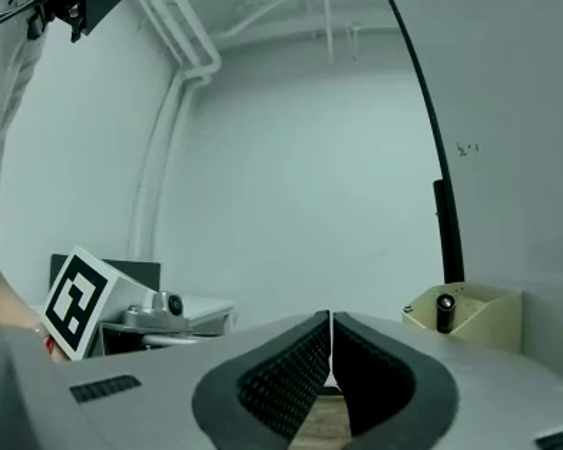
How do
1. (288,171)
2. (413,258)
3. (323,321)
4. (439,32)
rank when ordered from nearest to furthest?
(323,321)
(439,32)
(413,258)
(288,171)

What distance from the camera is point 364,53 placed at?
5.520 ft

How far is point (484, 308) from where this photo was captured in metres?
0.14

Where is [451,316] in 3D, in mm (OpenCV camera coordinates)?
(139, 82, 144)

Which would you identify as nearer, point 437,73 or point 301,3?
point 437,73

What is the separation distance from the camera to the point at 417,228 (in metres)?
1.41

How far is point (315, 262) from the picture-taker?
161.5 centimetres

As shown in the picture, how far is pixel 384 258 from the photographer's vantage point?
1.47 m

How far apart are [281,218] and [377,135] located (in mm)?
1046

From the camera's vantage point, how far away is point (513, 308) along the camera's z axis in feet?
0.43

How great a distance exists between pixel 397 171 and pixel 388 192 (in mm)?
194

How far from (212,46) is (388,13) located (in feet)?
5.61

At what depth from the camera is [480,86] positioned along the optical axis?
0.542 feet

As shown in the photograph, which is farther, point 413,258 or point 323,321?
point 413,258

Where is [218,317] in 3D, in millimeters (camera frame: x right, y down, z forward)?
(-456, 651, 1517)

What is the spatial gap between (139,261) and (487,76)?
2163 millimetres

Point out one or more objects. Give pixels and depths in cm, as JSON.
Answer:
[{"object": "black whiteboard marker", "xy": [446, 310], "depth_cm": 14.3}]

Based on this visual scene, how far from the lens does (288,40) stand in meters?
1.96
